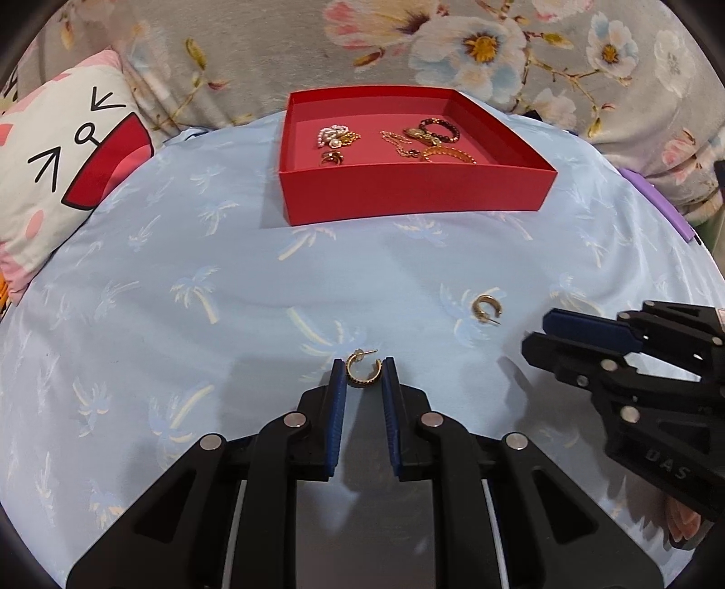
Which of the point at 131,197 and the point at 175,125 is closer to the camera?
the point at 131,197

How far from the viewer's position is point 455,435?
0.228 ft

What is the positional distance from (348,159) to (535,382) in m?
0.26

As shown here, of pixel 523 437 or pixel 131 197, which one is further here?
pixel 131 197

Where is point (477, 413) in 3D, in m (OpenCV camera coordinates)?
(0.054, 0.056, 0.115)

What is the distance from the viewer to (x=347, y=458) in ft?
0.34

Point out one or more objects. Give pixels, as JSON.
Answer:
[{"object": "gold hoop earring", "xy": [362, 373]}]

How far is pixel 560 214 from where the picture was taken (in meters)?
0.23

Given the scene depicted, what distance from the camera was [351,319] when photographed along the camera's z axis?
150 mm

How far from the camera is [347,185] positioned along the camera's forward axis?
18.4cm

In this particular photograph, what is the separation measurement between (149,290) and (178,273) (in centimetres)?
2.8

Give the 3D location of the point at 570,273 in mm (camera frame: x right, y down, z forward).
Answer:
(165, -16, 177)

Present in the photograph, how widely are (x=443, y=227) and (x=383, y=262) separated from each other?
0.06 metres

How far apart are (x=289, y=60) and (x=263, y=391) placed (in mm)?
478

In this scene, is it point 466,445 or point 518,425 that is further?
point 518,425

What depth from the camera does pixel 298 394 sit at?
12.2 centimetres

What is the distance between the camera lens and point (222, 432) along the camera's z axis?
0.11 m

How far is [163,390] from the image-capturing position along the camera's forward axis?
116mm
